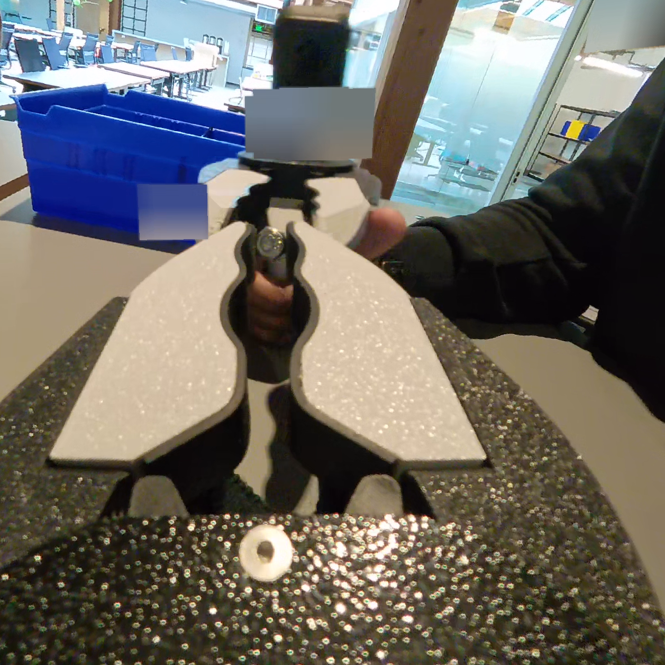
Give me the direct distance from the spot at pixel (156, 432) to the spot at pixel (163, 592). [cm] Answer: 2.4 centimeters.
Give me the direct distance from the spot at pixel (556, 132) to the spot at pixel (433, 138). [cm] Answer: 103.5 centimeters.
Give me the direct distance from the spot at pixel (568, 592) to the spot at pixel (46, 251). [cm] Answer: 36.5 centimeters.
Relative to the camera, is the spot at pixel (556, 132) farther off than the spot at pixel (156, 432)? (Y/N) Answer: Y.
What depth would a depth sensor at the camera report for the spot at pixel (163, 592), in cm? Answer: 4.9 centimeters.
